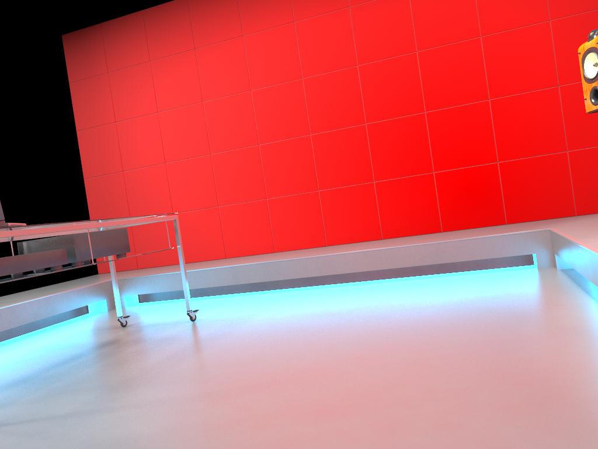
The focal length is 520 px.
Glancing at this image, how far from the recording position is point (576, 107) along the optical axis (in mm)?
3915

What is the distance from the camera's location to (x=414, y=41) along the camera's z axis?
4254 mm

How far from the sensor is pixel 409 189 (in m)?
4.35

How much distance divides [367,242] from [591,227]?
179cm

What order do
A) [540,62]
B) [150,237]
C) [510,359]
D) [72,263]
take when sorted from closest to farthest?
[510,359]
[72,263]
[540,62]
[150,237]

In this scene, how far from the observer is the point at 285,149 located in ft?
15.3

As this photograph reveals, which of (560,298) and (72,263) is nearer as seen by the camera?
(560,298)

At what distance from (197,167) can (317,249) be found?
4.86 ft

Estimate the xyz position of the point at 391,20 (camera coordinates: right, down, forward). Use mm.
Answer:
(769, -1690, 4300)

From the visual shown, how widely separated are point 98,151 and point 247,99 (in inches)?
67.8

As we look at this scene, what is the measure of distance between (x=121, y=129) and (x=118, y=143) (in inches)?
5.7

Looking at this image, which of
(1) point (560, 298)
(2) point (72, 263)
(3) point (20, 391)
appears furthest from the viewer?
(2) point (72, 263)

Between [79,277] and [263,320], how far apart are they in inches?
115

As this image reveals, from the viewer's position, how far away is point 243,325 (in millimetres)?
2911

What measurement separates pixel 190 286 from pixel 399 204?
1.86 metres

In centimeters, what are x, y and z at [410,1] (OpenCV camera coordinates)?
(92, -182, 424)

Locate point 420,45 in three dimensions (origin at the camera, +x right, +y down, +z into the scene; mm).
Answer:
(997, -1461, 4240)

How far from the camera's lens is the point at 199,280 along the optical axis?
13.5ft

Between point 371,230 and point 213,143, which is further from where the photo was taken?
point 213,143

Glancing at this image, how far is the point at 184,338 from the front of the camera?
2794 mm

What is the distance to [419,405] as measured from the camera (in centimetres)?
144

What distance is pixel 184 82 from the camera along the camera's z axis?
195 inches

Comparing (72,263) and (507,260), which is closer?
(72,263)
